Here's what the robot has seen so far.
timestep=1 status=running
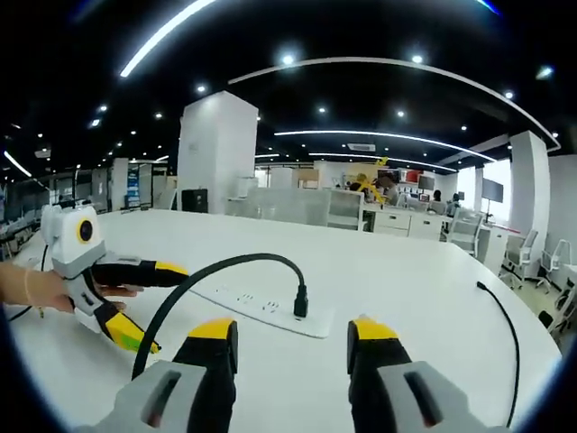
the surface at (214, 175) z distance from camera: 260.2 centimetres.
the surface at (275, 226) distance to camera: 77.5 centimetres.
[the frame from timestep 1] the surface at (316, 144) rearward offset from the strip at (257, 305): 485.7 centimetres.
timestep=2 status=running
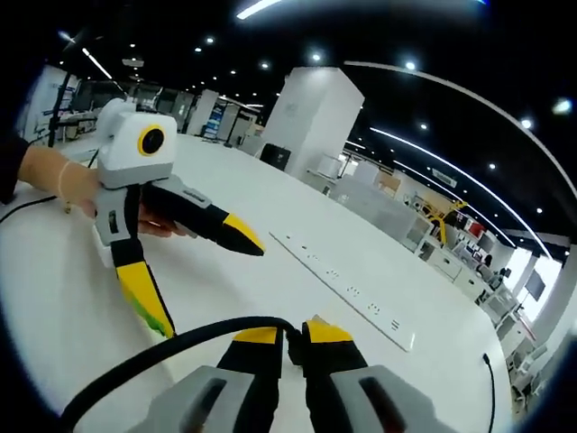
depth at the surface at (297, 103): 260.4 centimetres.
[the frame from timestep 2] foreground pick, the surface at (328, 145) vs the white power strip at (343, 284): The white power strip at (343, 284).
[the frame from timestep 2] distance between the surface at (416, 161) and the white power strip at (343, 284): 558.1 centimetres.
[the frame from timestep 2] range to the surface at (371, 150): 501.8 centimetres.
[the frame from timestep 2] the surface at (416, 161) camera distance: 422.2 centimetres.
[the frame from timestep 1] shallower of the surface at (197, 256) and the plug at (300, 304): The plug at (300, 304).
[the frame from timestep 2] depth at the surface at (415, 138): 366.3 centimetres.
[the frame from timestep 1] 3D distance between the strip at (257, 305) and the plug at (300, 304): 6.6 centimetres.
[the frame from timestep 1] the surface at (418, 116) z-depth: 291.9 centimetres.
